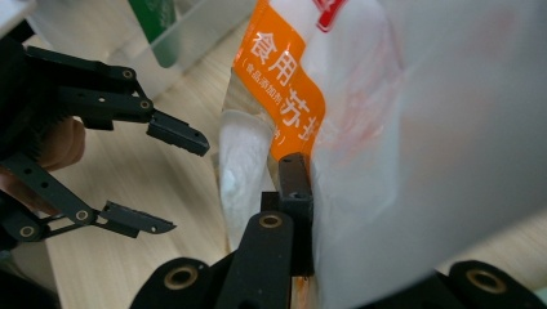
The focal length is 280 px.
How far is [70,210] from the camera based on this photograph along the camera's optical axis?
0.144 m

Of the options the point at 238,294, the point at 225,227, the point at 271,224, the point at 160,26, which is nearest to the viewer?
the point at 238,294

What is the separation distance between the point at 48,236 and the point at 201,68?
0.672ft

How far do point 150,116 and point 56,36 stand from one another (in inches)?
7.40

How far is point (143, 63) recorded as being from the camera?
9.98 inches

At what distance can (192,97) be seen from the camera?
0.279 metres

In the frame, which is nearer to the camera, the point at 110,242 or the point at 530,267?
the point at 530,267

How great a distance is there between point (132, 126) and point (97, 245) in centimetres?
11.7

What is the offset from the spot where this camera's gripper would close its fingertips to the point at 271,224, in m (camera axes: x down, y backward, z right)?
(0.011, 0.043, -0.009)

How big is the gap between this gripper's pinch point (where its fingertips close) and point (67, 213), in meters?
0.122

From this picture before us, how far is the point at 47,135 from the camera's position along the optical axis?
0.560 ft

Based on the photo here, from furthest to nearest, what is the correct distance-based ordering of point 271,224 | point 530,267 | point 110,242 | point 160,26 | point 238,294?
point 160,26, point 110,242, point 530,267, point 271,224, point 238,294

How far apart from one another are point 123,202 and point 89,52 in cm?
20.2

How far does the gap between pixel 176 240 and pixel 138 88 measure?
0.115m

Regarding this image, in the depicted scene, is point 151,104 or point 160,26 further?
point 160,26

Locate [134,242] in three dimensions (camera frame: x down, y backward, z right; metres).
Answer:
(0.071, -0.225, -0.111)

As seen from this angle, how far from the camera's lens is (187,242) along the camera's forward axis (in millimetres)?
211

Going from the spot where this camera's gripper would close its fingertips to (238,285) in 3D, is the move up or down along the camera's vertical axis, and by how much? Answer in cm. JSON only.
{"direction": "down", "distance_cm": 1.7}

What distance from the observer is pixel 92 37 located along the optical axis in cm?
32.9

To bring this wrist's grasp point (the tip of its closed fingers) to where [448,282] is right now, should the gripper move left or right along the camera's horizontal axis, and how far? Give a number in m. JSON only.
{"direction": "right", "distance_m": 0.025}

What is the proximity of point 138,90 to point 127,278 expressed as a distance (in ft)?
0.466

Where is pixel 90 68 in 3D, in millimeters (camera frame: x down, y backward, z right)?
(-51, -166, -108)

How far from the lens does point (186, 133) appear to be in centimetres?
18.2

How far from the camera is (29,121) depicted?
0.147m

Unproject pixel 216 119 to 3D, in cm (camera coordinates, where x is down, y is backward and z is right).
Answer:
(-3.3, -25.8, -5.2)

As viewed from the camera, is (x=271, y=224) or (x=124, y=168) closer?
(x=271, y=224)

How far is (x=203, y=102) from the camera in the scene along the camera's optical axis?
0.272m
